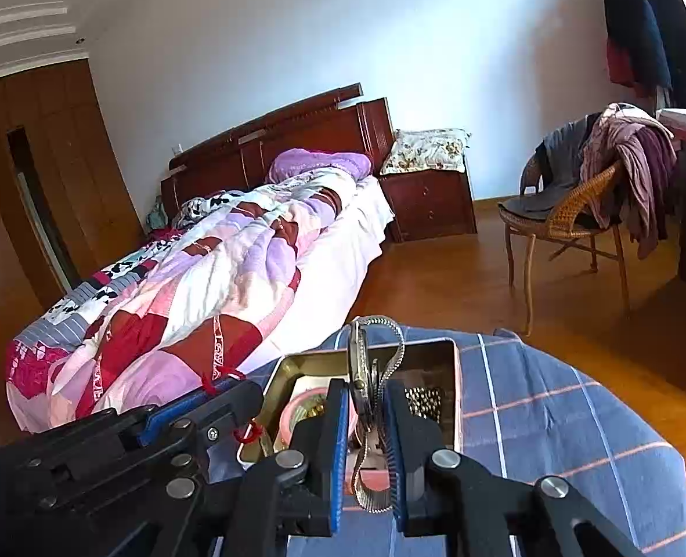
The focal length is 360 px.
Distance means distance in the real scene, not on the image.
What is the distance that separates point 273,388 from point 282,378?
0.076 feet

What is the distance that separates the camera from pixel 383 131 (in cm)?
210.4

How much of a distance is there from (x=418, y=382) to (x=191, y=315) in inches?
28.86

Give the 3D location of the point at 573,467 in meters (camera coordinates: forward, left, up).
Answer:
(0.210, -0.183, -0.150)

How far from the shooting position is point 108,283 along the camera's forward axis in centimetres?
139.2

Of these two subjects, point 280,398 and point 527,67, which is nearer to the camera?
point 280,398

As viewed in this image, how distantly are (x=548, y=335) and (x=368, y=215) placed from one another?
105.2 cm

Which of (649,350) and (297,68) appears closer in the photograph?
(649,350)

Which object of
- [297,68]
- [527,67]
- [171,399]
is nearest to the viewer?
[171,399]

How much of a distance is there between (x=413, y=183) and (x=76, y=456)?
6.895ft

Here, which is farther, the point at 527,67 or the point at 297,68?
the point at 297,68

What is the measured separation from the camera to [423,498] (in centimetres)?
6.6

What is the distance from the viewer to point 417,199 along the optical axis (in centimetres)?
207.6

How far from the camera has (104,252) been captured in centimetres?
283.0

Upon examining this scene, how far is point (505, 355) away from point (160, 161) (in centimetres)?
339.0

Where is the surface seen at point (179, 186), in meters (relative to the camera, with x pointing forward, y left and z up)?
(2.745, 1.393, 0.791)

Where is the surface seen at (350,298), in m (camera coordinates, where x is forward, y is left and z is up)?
(1.438, -0.029, -0.081)

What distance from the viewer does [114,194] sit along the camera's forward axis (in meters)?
2.996

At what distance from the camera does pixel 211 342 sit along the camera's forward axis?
2.406ft

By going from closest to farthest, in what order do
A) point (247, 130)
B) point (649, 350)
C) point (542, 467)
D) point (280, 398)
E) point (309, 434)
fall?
point (309, 434), point (542, 467), point (280, 398), point (649, 350), point (247, 130)

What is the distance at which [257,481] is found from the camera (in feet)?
0.225

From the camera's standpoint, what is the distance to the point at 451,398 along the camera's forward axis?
32.5 centimetres

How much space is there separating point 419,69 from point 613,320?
1878 mm
